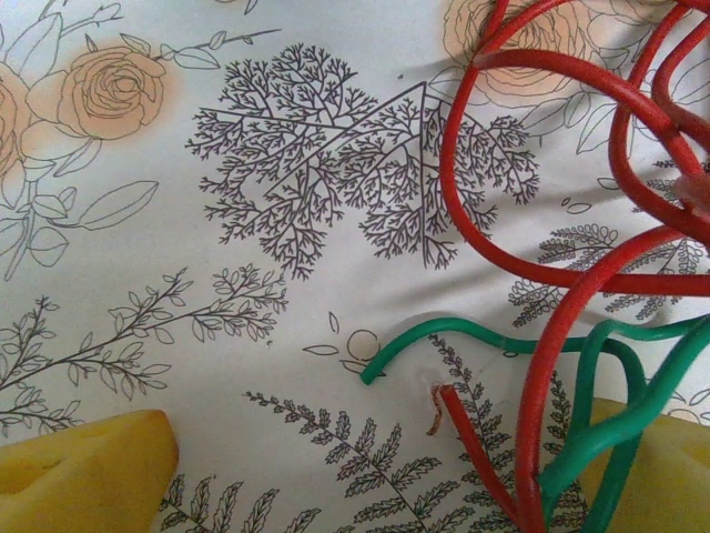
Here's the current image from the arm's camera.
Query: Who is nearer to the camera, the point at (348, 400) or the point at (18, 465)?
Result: The point at (18, 465).
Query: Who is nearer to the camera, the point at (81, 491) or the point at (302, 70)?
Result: The point at (81, 491).
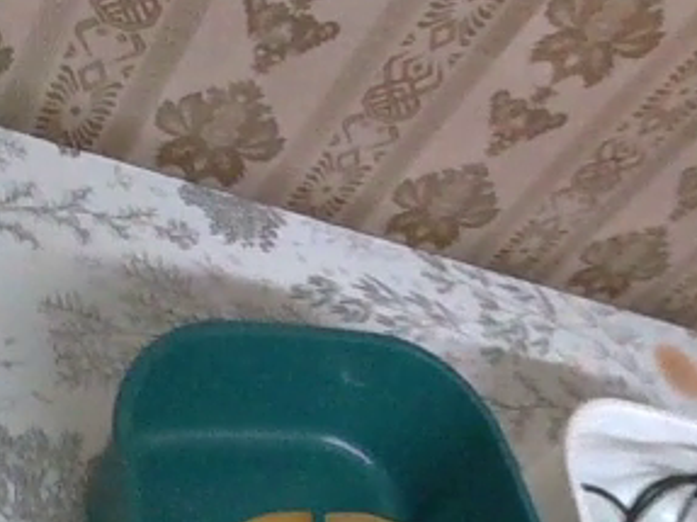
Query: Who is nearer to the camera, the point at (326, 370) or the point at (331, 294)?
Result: The point at (326, 370).
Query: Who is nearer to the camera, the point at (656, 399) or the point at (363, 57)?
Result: The point at (363, 57).
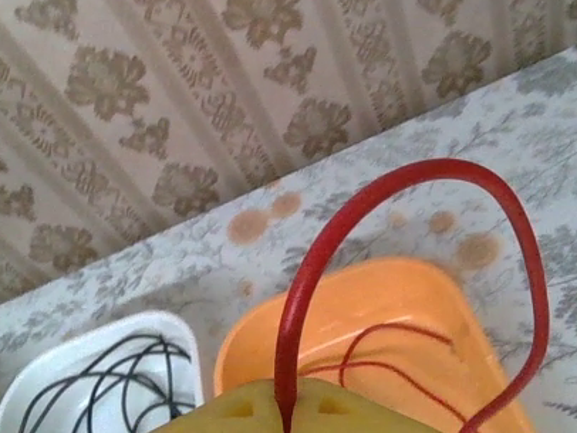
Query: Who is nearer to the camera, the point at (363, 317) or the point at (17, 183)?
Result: The point at (363, 317).
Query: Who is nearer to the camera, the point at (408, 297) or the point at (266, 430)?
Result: The point at (266, 430).
